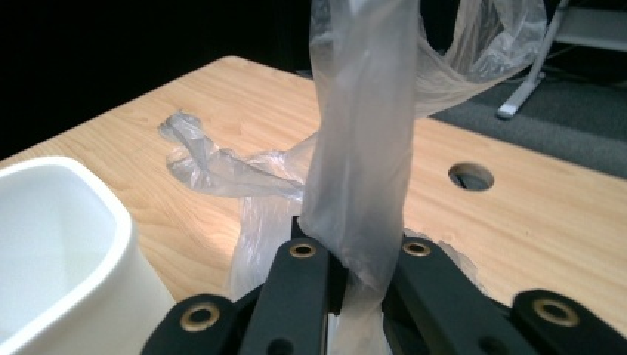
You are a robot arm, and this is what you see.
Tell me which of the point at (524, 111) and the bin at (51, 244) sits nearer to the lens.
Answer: bin at (51, 244)
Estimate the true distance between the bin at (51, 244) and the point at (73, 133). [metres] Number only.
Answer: 0.384
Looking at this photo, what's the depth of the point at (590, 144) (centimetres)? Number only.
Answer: 135.2
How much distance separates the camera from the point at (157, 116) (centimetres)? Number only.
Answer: 52.7
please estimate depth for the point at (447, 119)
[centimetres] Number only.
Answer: 156.0
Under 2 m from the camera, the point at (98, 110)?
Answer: yep
